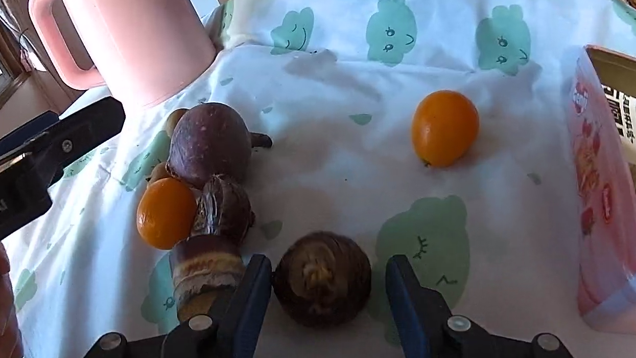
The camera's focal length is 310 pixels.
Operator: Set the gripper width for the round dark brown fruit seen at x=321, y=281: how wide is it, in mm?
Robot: Around 36 mm
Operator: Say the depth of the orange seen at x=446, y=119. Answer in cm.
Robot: Around 14.0 cm
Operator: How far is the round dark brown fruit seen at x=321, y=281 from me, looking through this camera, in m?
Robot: Around 0.104 m
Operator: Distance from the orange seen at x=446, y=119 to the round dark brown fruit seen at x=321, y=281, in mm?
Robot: Around 94 mm
